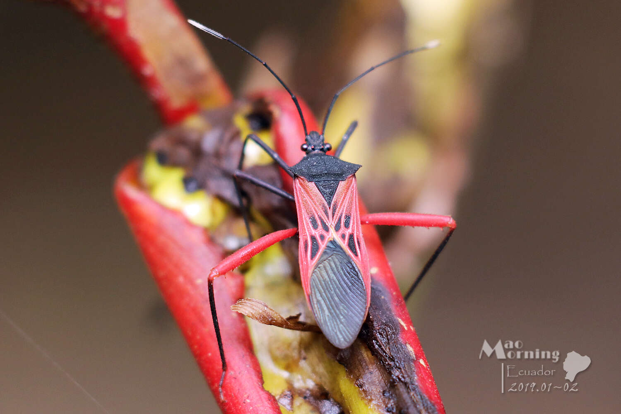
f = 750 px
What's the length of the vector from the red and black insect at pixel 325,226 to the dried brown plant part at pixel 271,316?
1.5cm
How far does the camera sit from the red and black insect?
7.3cm
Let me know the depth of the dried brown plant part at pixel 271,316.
6.1cm
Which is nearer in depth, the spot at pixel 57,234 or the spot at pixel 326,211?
the spot at pixel 326,211
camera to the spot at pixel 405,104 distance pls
8.7cm
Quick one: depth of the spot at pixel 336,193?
7.6cm
